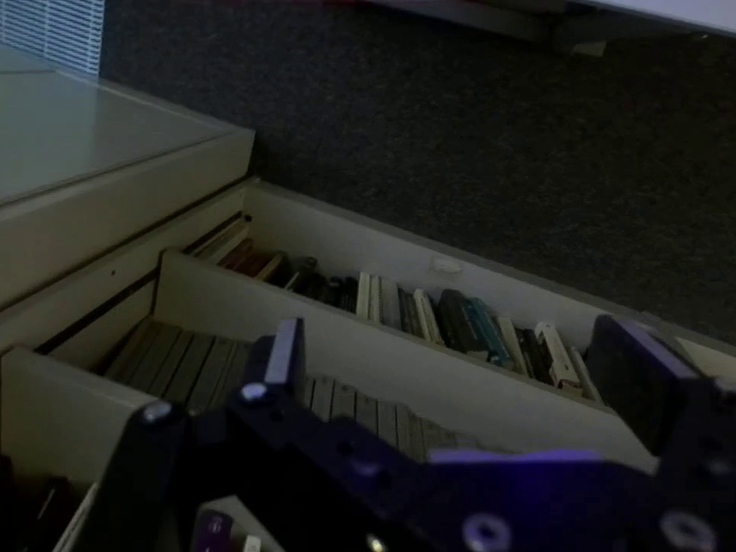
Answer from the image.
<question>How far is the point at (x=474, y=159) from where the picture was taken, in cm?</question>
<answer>116.4 cm</answer>
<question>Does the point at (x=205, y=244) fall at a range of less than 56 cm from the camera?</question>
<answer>nope</answer>
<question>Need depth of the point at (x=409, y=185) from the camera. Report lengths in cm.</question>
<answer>120.6 cm</answer>
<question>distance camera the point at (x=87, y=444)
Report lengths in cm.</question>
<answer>58.2 cm</answer>
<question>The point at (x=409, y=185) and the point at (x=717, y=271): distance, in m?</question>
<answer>0.700 m</answer>
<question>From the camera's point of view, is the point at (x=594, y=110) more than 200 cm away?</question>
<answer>nope</answer>
